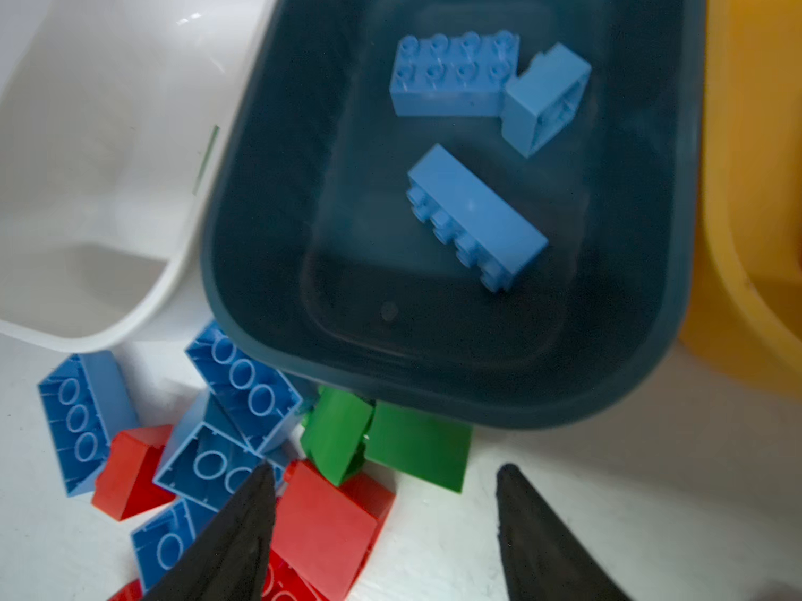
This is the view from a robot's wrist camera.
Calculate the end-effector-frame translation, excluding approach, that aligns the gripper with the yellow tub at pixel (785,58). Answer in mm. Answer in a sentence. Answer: The in-plane displacement between the gripper axis and the yellow tub amounts to 187 mm to the right and 98 mm up.
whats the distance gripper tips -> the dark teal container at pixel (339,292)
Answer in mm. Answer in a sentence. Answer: Measured from the fingertips, the dark teal container is 106 mm away.
